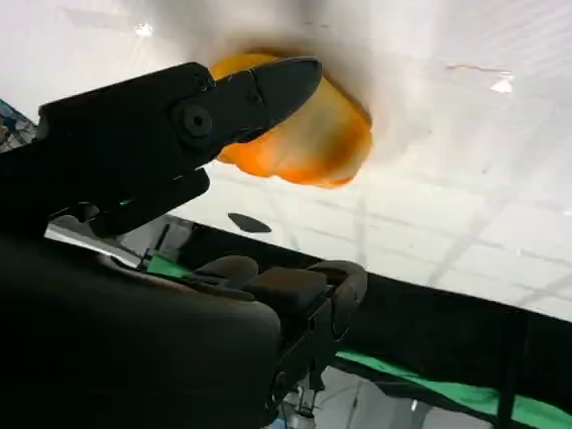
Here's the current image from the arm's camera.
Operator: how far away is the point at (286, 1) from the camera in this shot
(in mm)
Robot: ~154 millimeters.
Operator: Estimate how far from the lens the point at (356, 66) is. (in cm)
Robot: ~17.4 centimeters.
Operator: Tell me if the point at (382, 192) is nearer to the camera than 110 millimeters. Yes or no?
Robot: No.
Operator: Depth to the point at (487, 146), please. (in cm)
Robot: ~19.4 centimeters.
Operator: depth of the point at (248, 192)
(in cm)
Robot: ~39.4 centimeters.
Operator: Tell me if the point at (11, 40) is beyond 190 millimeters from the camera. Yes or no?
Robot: Yes.
